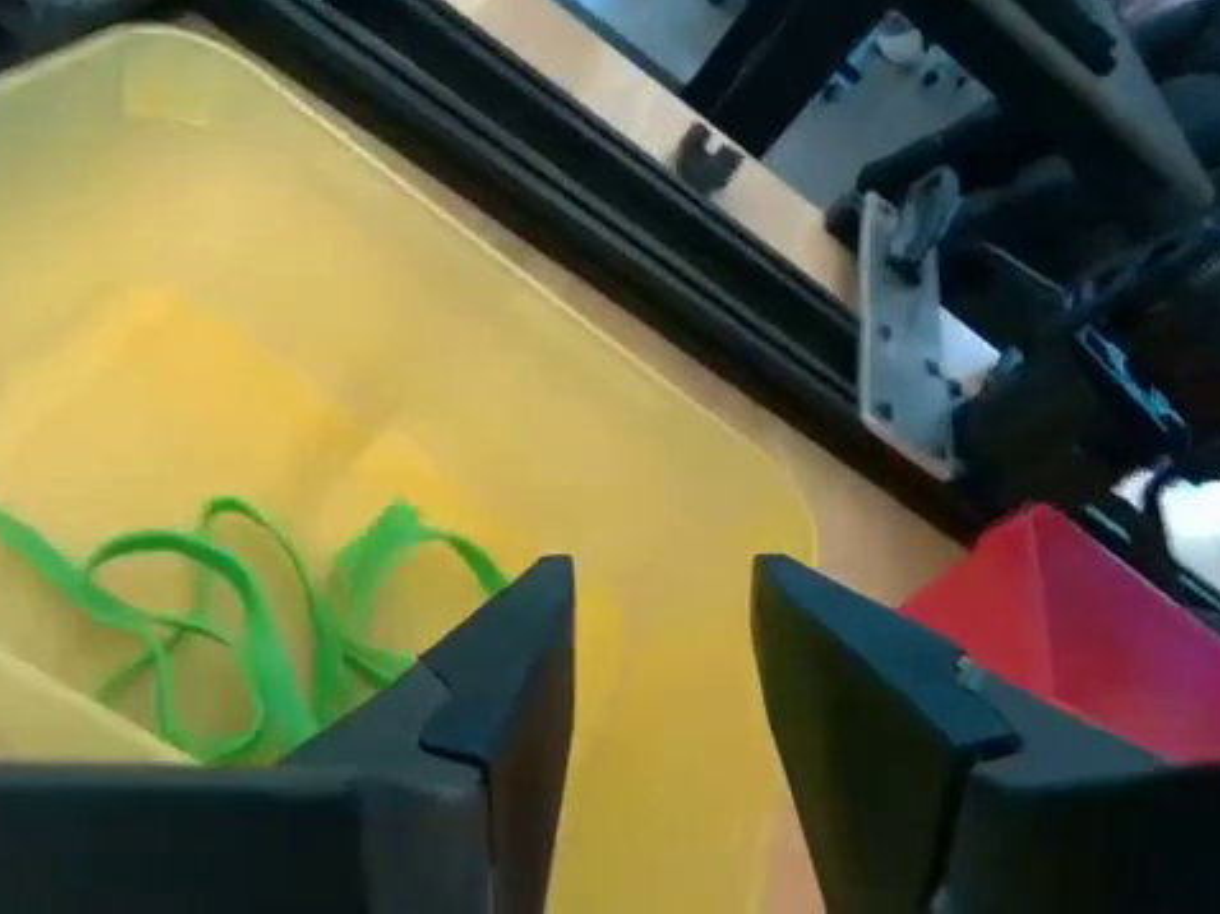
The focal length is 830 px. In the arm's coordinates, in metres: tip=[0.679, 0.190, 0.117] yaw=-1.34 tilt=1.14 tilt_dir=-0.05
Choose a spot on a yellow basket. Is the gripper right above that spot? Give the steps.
Yellow basket: at (131, 305)
Going straight down, the gripper lands at: (391, 823)
Gap right in the image: about -0.091 m
Gap up in the image: about 0.109 m
Image right, in the arm's axes = (cos(yaw), sin(yaw)) = (cos(-1.34), sin(-1.34)) = (0.229, -0.973)
Image up, in the arm's axes = (-sin(yaw), cos(yaw)) = (0.973, 0.229)
Move = gap right * image right + gap up * image up = -0.091 * (0.229, -0.973) + 0.109 * (0.973, 0.229) = (0.085, 0.114) m
Goal = tip + move = (0.679, 0.190) + (0.085, 0.114) = (0.764, 0.304) m
Distance to move = sqrt(0.085^2 + 0.114^2) = 0.142 m
Lined up (within 0.02 m)? 0.142 >= 0.02, so no
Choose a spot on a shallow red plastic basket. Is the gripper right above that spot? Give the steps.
Shallow red plastic basket: at (1032, 580)
Going straight down, the gripper lands at: (391, 823)
Gap right in the image: about 0.159 m
Gap up in the image: about 0.075 m
Image right, in the arm's axes = (cos(yaw), sin(yaw)) = (cos(-1.34), sin(-1.34)) = (0.229, -0.973)
Image up, in the arm's axes = (-sin(yaw), cos(yaw)) = (0.973, 0.229)
Move = gap right * image right + gap up * image up = 0.159 * (0.229, -0.973) + 0.075 * (0.973, 0.229) = (0.109, -0.138) m
Goal = tip + move = (0.679, 0.190) + (0.109, -0.138) = (0.788, 0.052) m
Distance to move = sqrt(0.109^2 + (-0.138)^2) = 0.176 m
Lined up (within 0.02 m)? 0.176 >= 0.02, so no
